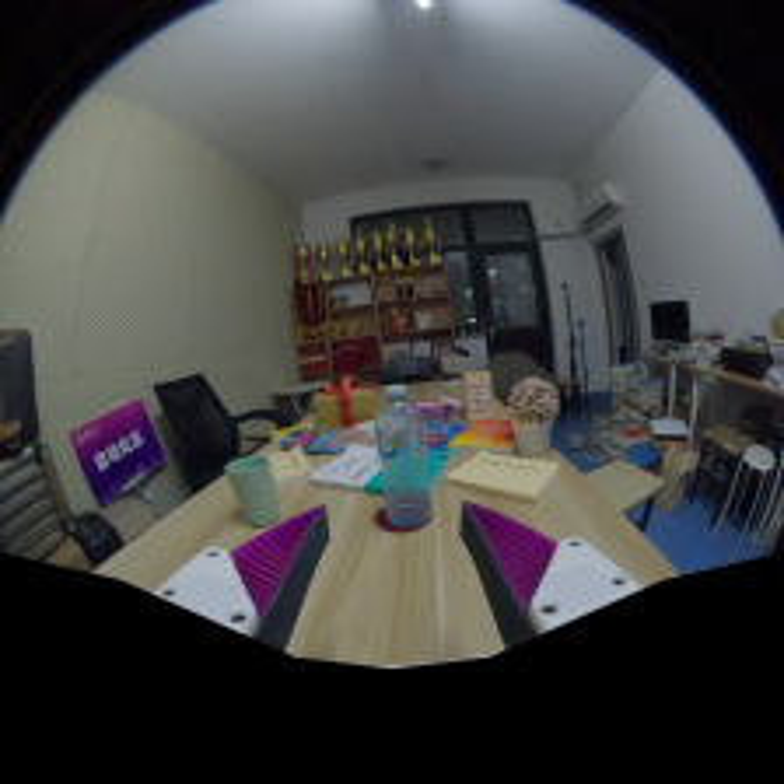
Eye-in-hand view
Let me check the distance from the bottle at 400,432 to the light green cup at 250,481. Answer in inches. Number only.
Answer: 10.2
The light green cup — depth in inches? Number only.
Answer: 17.2
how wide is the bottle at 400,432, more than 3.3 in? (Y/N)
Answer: N
